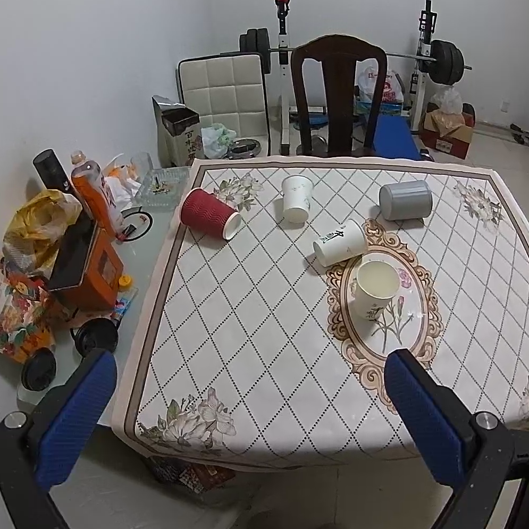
Question: Would a robot be mistaken if it reported that the red ribbed cup at (x=202, y=212) appears left of the white paper cup at (x=344, y=243) in the camera image? Format: JSON
Answer: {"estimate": "no"}

Question: Would a gripper entering from the left border of the photo reach the small white cup at (x=377, y=284) sooner than one entering from the right border? Format: JSON
Answer: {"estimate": "no"}

Question: If this camera image were flipped horizontally twice, which side of the red ribbed cup at (x=202, y=212) would the white paper cup at (x=344, y=243) be on: left or right? Format: JSON
Answer: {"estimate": "right"}

